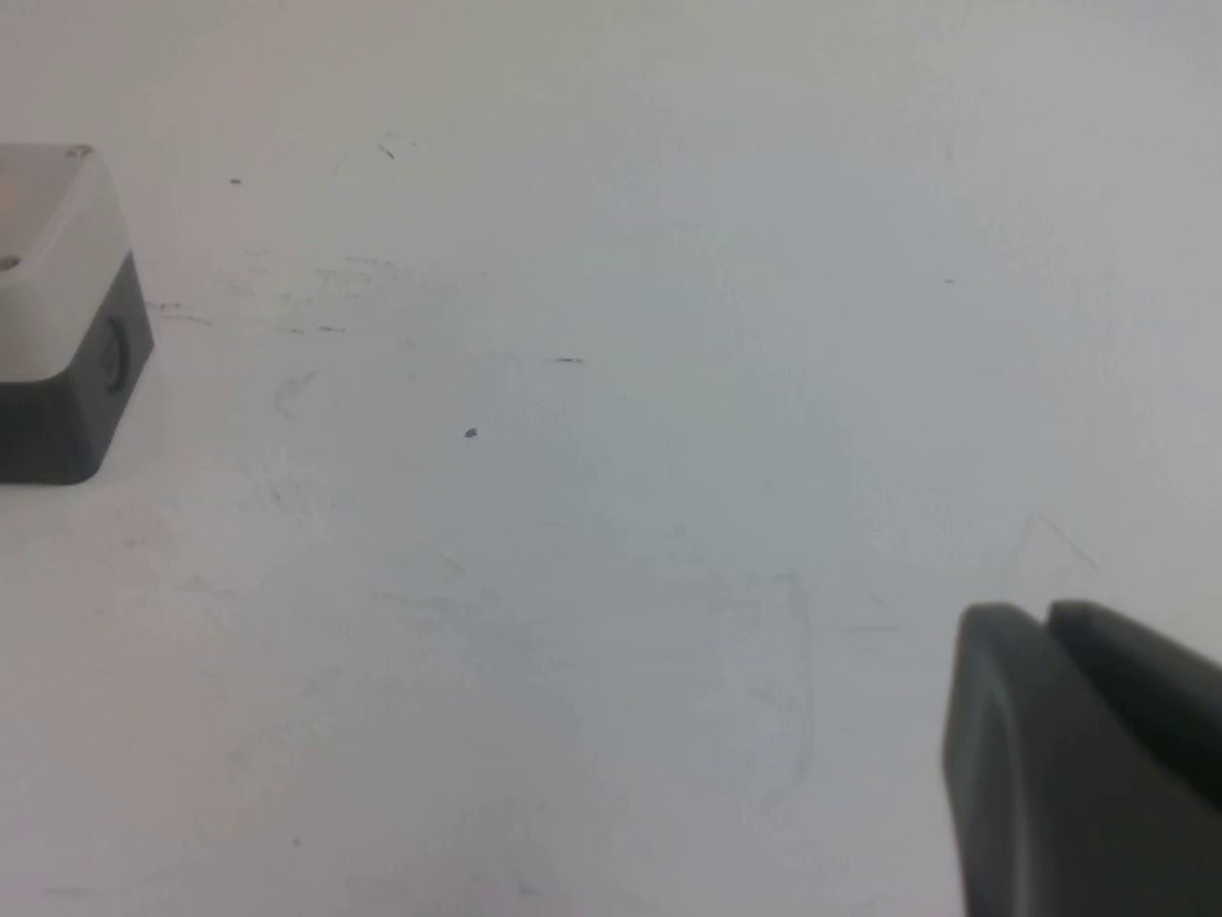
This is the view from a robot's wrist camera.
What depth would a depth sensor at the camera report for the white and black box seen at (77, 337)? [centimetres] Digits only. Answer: 30.4
